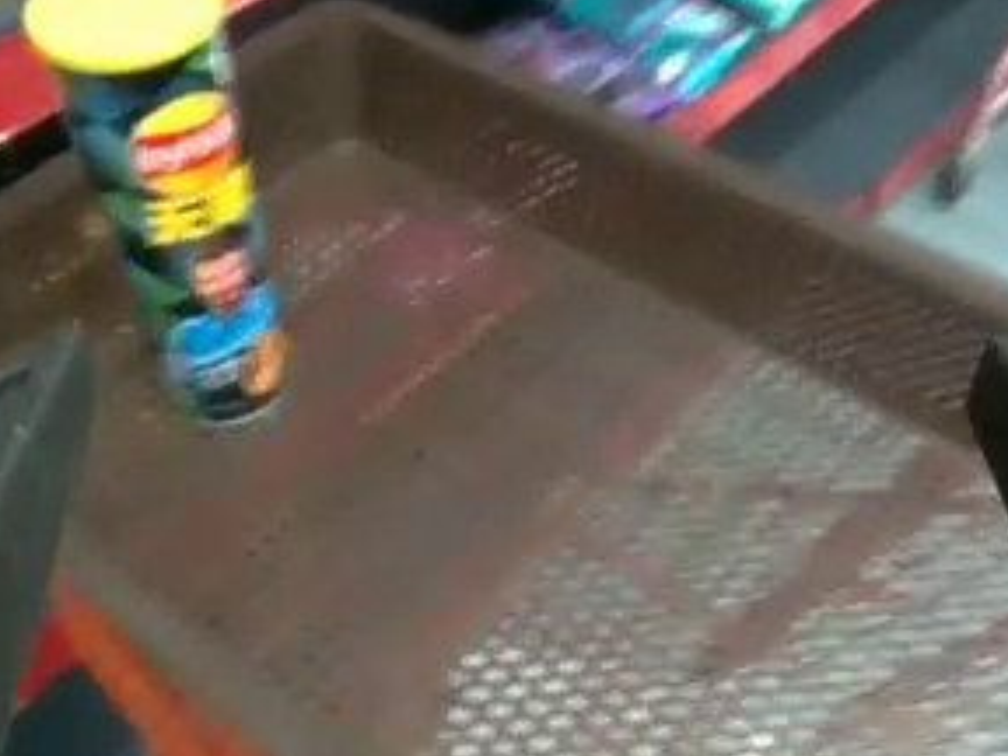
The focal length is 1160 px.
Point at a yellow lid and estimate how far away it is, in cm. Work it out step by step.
Position in the image: (127, 12)
Edges: (26, 12), (222, 12)
Apparent size = 222 − 26 = 196 px
Physical size ≈ 7.1 cm
Distance = focal length × physical size / apparent size = 1160 × 7.1 / 196 = 42.0 cm
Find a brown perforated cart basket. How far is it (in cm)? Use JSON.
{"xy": [572, 645], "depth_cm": 47.0}
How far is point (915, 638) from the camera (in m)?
0.465
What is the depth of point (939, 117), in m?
1.479
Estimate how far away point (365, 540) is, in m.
0.505
